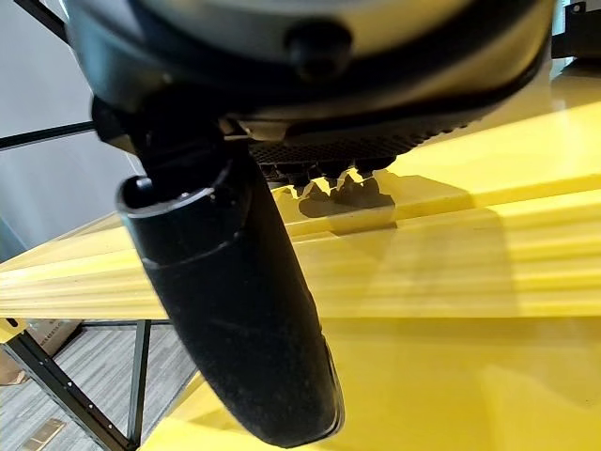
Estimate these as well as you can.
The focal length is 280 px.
Please report the distance between the lens and the spot at [302, 342]. (Unit: centimetres)
Answer: 8.0 cm
Which object, the spot at [526, 256] or the spot at [296, 355], has more distance to the camera?
Answer: the spot at [526, 256]
Of the two, the spot at [393, 23] and the spot at [349, 221], which is closest to the camera?
Answer: the spot at [393, 23]
At what distance from the camera does the spot at [277, 396] appear, in centimetres?
Answer: 8.2 cm
How much distance separates the camera from the spot at [428, 187], in centimetres?
Answer: 12.5 cm
